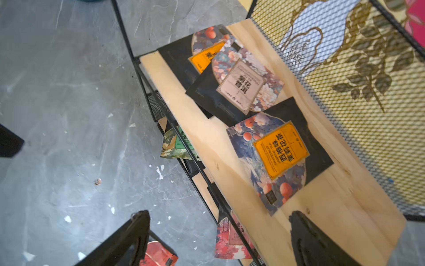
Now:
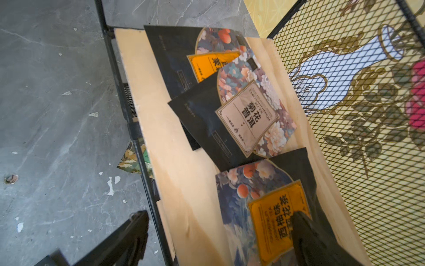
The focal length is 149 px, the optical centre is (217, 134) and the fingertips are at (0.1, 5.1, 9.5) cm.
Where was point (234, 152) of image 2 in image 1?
[236, 113]
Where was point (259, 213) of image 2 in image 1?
[262, 148]
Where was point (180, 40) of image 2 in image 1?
[181, 49]
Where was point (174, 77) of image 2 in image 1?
[184, 76]
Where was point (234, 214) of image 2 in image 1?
[245, 151]
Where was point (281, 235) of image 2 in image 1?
[282, 159]
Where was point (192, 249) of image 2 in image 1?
[223, 176]
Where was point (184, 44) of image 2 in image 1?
[184, 51]
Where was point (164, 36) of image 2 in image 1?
[170, 51]
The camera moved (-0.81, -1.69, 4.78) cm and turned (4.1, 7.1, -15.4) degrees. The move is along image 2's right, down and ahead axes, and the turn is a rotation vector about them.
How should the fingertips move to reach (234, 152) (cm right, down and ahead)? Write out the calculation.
Match in image 1: (236, 113)
Lens distortion: small, but non-square pixels can throw off triangulation
Estimated depth ≈ 10.1 cm
Right of the camera = (x - centre x) × depth / focal length = (234 - 217) × 10.1 / 149 = 1.2 cm
Down from the camera = (y - centre y) × depth / focal length = (152 - 134) × 10.1 / 149 = 1.2 cm
From the fingertips = (right, down, depth) - fingertips = (1.2, 1.2, 10.1) - (0.1, 5.1, 9.5) = (1.1, -3.9, 0.6) cm
Would closing now pinch that exact spot? no
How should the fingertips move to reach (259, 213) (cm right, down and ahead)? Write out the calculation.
Match in image 1: (262, 148)
Lens distortion: small, but non-square pixels can throw off triangulation
Estimated depth ≈ 9.7 cm
Right of the camera ≈ 2.7 cm
Down from the camera ≈ 4.8 cm
From the fingertips = (right, down, depth) - fingertips = (2.7, 4.8, 9.7) - (0.1, 5.1, 9.5) = (2.6, -0.3, 0.2) cm
Would closing now pinch that exact spot? maybe
